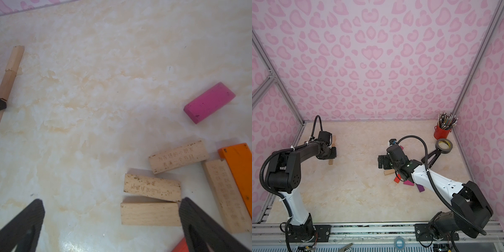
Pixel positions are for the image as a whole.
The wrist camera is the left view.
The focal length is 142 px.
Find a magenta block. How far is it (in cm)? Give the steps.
Pixel: (209, 102)
Endpoints: (203, 93), (215, 111)
Size in pixels = √((215 - 203)² + (111 - 93)²) = 22 px
Real size ≈ 3.0 cm
Depth = focal length · real size / size in pixels = 142 · 3.0 / 22 = 19.4 cm
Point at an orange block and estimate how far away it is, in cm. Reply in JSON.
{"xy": [251, 187], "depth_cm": 16.4}
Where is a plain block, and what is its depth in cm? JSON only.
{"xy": [149, 211], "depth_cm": 18.8}
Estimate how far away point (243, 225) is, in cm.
15.8
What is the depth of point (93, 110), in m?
0.276
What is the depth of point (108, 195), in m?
0.222
